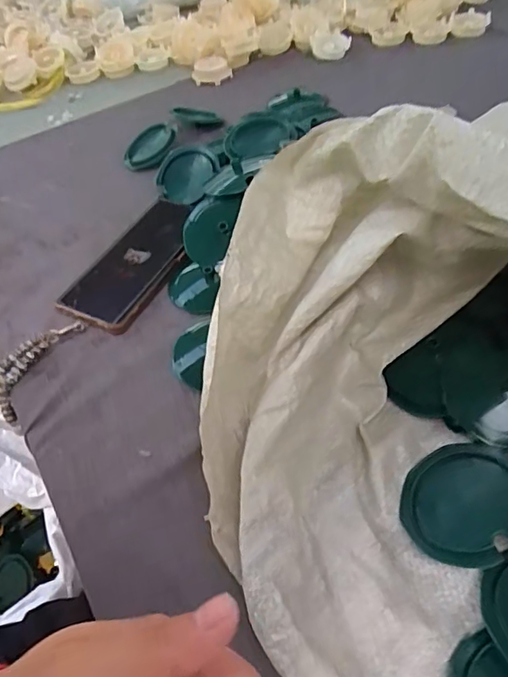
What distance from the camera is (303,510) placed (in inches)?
12.21

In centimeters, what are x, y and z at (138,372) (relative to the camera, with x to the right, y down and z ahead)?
(-9.0, 2.7, 39.6)

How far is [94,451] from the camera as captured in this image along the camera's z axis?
0.363 m

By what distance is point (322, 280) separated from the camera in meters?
0.312

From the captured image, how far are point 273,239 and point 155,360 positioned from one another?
0.136 metres

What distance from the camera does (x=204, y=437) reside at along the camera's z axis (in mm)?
313

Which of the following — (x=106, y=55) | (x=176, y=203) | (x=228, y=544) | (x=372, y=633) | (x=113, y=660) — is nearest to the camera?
(x=113, y=660)

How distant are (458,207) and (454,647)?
230 millimetres

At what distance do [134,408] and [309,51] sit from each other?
64.9cm

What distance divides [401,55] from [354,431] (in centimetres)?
70.1

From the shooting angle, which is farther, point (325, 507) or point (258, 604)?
point (325, 507)

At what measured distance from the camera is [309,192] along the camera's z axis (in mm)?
352

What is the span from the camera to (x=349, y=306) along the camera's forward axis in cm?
32.4

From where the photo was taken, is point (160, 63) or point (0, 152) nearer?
point (0, 152)

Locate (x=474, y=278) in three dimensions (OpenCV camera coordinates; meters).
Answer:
(0.156, -0.043, 0.362)

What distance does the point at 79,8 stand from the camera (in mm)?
962

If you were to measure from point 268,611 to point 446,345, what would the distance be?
0.204 m

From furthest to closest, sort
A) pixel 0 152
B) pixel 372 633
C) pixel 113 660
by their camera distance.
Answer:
pixel 0 152
pixel 372 633
pixel 113 660

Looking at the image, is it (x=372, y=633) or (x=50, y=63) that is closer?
(x=372, y=633)

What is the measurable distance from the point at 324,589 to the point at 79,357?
25.3cm

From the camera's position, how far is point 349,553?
0.291 m

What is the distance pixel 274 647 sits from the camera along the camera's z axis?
10.10 inches

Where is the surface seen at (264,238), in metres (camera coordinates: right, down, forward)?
(0.007, -0.066, 0.336)
